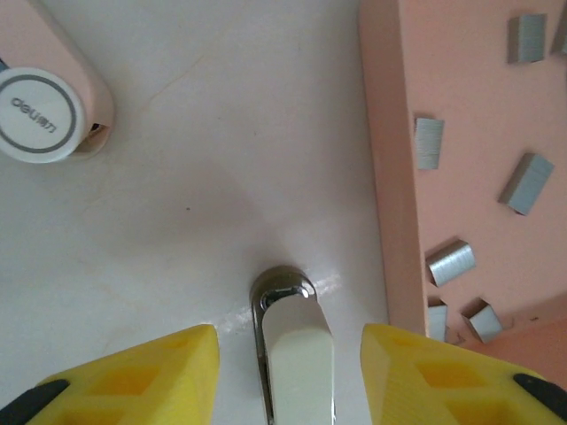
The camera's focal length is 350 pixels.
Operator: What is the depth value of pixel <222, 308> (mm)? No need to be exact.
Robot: about 145 mm
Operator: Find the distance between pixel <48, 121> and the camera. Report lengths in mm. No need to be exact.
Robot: about 96 mm
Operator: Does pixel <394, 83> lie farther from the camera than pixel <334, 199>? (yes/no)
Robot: no
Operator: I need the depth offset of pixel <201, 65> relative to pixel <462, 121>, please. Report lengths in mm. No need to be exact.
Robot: about -21 mm
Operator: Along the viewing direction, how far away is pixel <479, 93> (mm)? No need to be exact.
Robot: about 145 mm
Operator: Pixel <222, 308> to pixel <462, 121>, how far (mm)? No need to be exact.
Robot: about 128 mm
